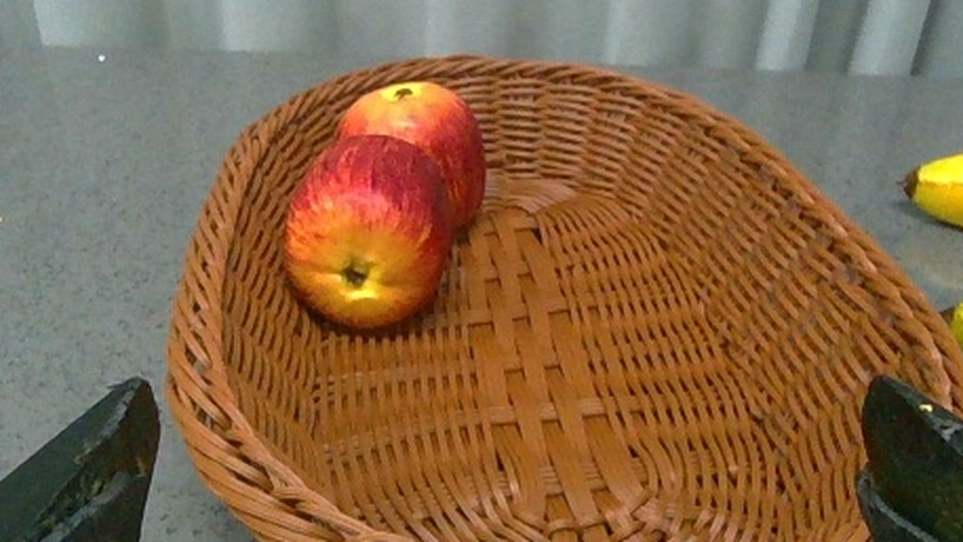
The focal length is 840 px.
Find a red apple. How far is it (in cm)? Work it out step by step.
Position in the image: (367, 222)
Edge pixels: (368, 136), (368, 327)
Apparent size = 327 − 136 = 191 px
Actual size ≈ 7.3 cm
Distance = focal length × actual size / apparent size = 840 × 7.3 / 191 = 32.1 cm
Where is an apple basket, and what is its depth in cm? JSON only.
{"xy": [574, 477], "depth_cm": 26.8}
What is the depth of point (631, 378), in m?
0.31
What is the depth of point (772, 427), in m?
0.29
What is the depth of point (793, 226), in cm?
32.6
